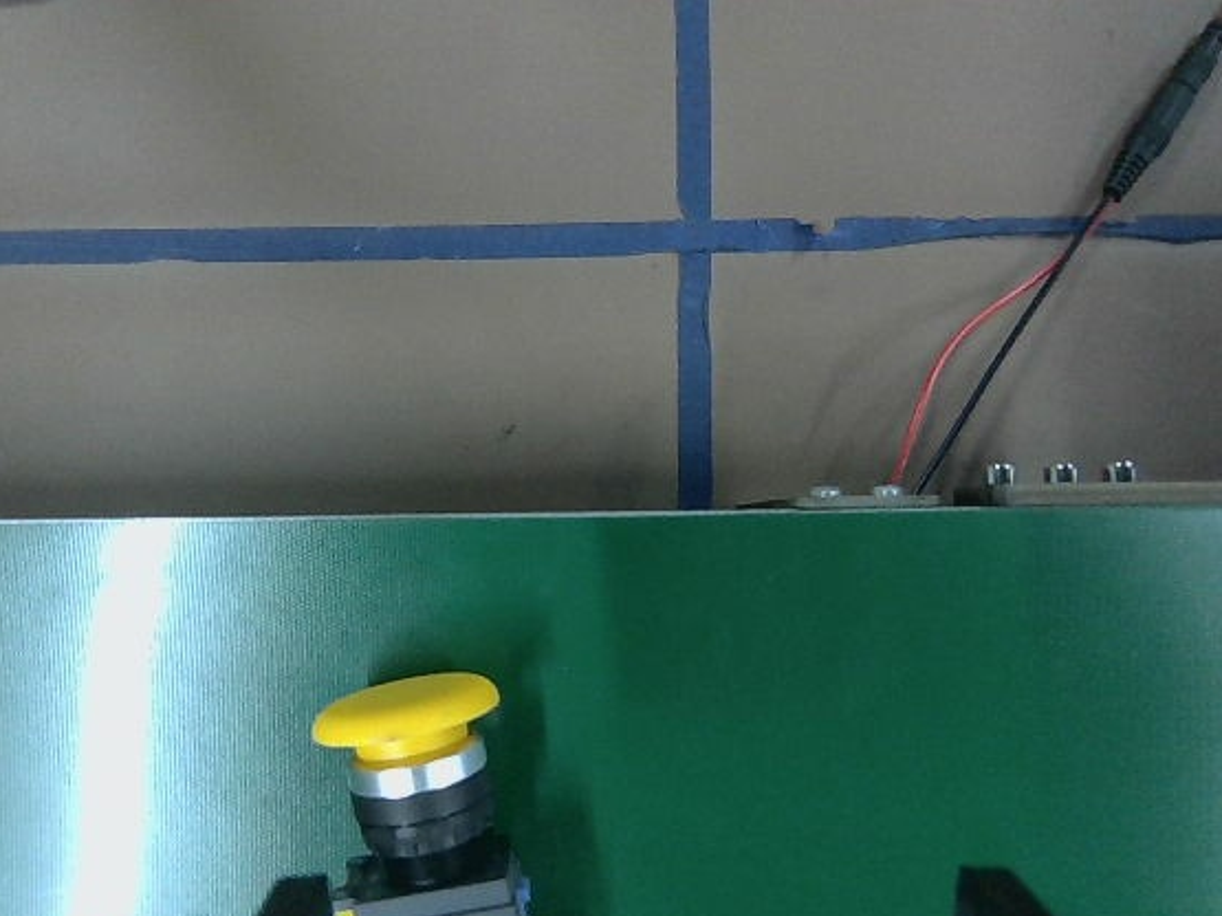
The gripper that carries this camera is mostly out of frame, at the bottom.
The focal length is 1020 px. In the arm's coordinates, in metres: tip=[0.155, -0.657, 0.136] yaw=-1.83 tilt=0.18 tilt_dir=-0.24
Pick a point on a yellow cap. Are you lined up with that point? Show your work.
Yellow cap: at (404, 723)
Going straight down, the gripper lands at: (616, 799)
Gap right in the image: about -0.044 m
Gap up in the image: about 0.021 m
Image right, in the arm's axes = (cos(yaw), sin(yaw)) = (cos(-1.83), sin(-1.83)) = (-0.256, -0.967)
Image up, in the arm's axes = (-sin(yaw), cos(yaw)) = (0.967, -0.256)
Move = gap right * image right + gap up * image up = -0.044 * (-0.256, -0.967) + 0.021 * (0.967, -0.256) = (0.032, 0.037) m
Goal = tip + move = (0.155, -0.657) + (0.032, 0.037) = (0.187, -0.620) m
Length of the move = sqrt(0.032^2 + 0.037^2) = 0.049 m
Lined up (within 0.02 m)? 0.049 >= 0.02, so no
